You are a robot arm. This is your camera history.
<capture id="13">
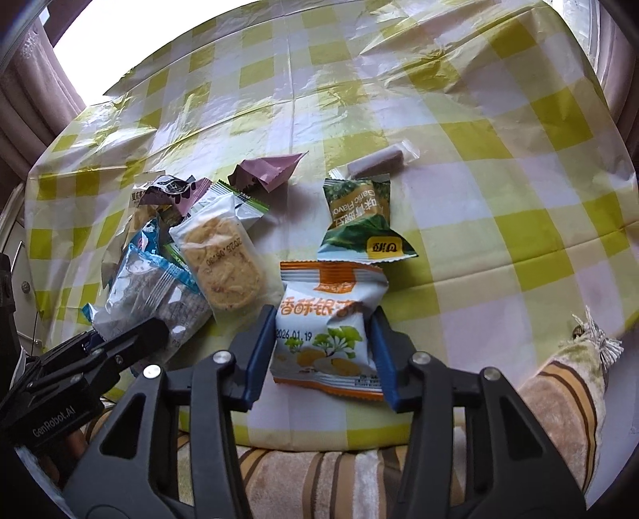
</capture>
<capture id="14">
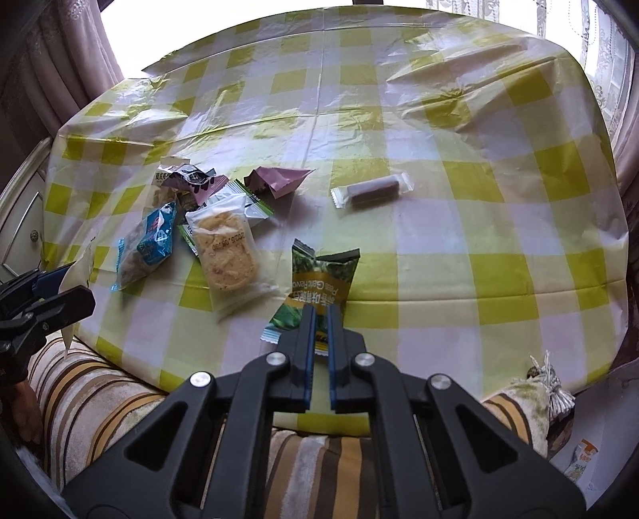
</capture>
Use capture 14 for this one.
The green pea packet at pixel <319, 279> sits 0.142 m from the camera.
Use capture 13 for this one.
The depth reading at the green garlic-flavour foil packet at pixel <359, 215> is 0.136 m.
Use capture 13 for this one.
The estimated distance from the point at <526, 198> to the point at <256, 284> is 0.200 m.
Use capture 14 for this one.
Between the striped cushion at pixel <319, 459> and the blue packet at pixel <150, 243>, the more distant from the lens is the blue packet.
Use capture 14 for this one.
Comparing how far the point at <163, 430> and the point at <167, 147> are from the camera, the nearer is the point at <163, 430>.
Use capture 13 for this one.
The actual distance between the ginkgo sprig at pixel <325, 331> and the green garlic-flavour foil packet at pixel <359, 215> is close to 0.067 m.
